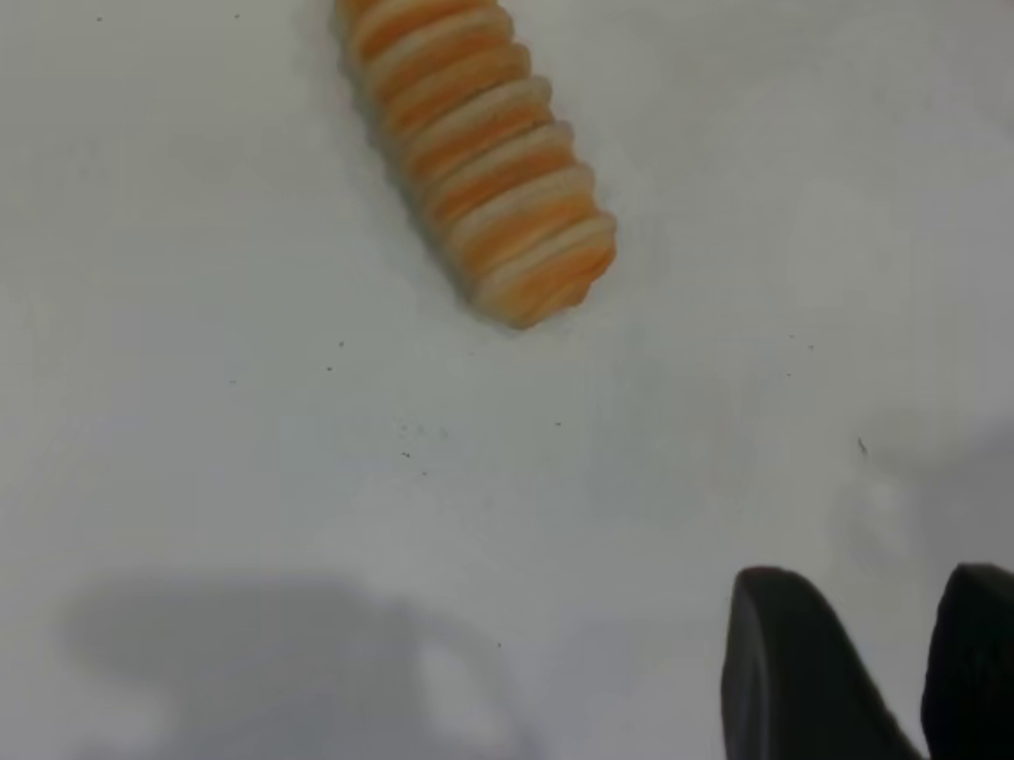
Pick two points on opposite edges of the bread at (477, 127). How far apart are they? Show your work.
Physical size ≈ 6.3 cm
Edge pixels: (393, 169), (550, 92)
Size in pixels = √((550 - 393)² + (169 - 92)²) = 175 px
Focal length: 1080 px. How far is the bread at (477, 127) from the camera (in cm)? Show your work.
Depth = focal length · physical size / size in pixels = 1080 · 6.3 / 175 = 38.9 cm
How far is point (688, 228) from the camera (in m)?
0.429
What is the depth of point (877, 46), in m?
0.459
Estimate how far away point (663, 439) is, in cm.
41.2
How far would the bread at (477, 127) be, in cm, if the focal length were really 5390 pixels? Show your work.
Depth = focal length · physical size / size in pixels = 5390 · 6.3 / 175 = 194.0 cm
